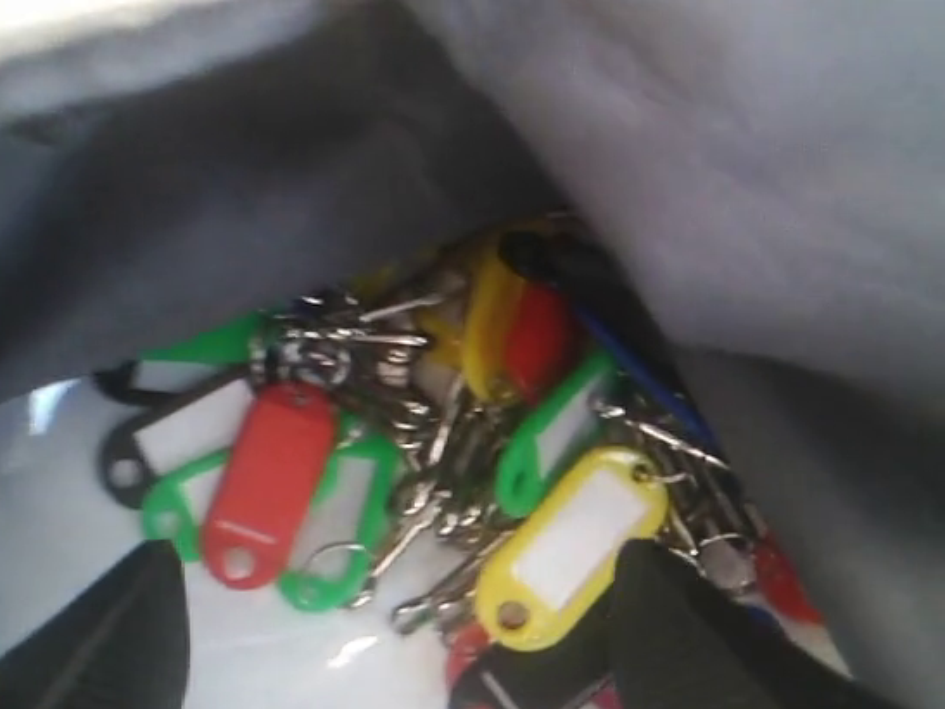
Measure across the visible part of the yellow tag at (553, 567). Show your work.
Actual span: about 4.8 cm
Edge pixels: (492, 637), (648, 461)
Span in the image = sqrt((648 - 492)^2 + (637 - 461)^2) = 235 px
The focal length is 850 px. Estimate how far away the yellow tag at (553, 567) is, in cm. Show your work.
Depth = focal length * actual span / span in the image = 850 * 4.8 / 235 = 17.4 cm
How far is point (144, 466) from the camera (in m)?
0.199
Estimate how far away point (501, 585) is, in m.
0.172
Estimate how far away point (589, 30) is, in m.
0.095
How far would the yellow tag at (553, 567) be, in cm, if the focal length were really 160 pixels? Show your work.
Depth = focal length * actual span / span in the image = 160 * 4.8 / 235 = 3.3 cm
